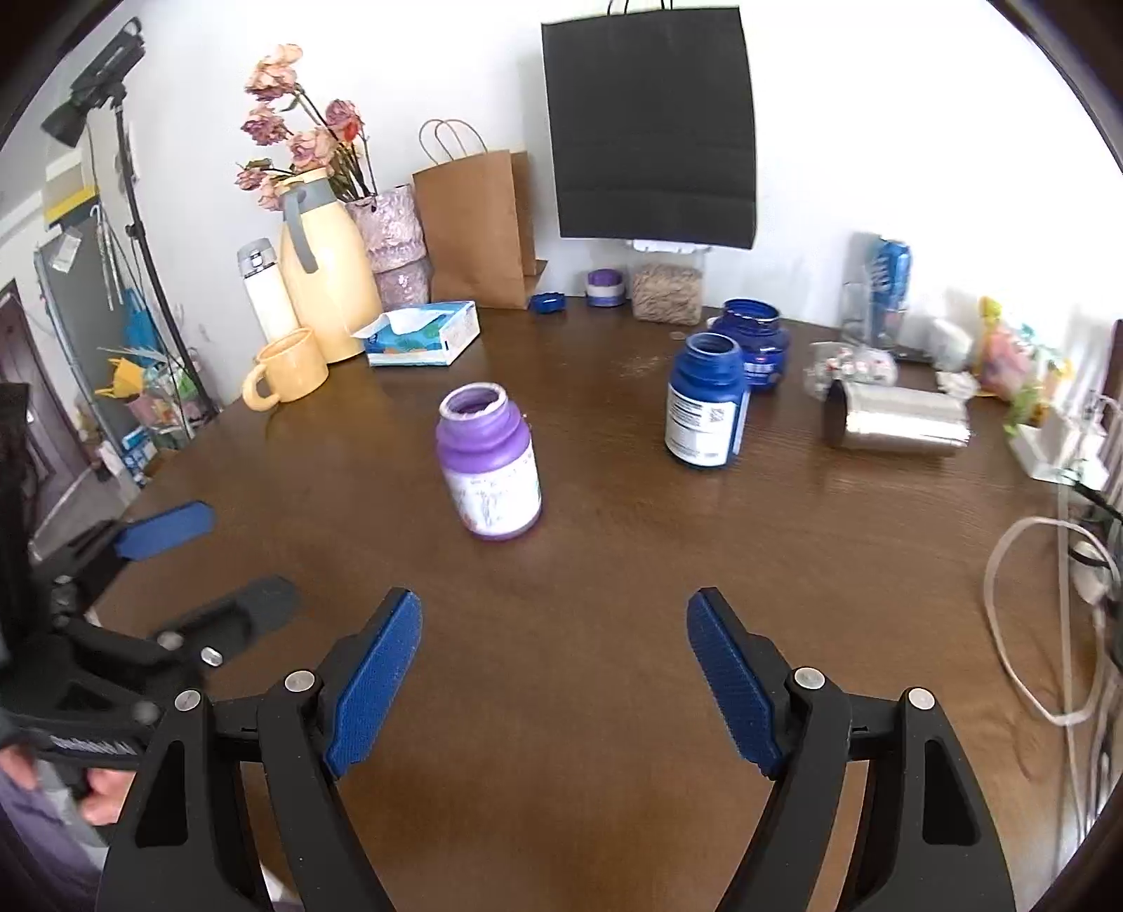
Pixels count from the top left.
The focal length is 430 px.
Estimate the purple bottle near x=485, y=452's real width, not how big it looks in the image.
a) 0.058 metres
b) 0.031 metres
a
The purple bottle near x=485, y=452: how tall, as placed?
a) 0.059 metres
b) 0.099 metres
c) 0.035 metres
b
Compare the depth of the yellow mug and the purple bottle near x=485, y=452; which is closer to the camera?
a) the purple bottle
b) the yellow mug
a
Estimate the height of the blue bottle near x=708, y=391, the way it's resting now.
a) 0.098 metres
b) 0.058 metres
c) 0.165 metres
a
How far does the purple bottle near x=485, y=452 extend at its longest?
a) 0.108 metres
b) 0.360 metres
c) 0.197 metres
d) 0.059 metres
a
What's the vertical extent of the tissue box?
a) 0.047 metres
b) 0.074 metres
b
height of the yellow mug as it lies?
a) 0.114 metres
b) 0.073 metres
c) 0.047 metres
b
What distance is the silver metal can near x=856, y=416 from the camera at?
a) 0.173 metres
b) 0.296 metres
b
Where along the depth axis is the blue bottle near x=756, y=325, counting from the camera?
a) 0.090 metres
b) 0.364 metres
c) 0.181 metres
b
